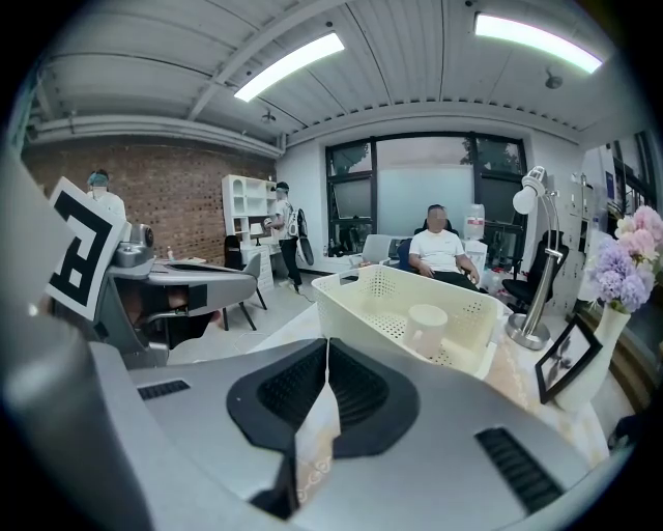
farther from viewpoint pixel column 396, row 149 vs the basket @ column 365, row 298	Pixel column 396, row 149
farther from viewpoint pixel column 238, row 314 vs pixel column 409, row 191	Pixel column 409, row 191
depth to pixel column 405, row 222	2.46 m
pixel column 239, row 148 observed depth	2.23 m
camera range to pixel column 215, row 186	2.04 m
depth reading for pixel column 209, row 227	2.08 m
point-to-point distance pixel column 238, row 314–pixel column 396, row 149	3.48 m
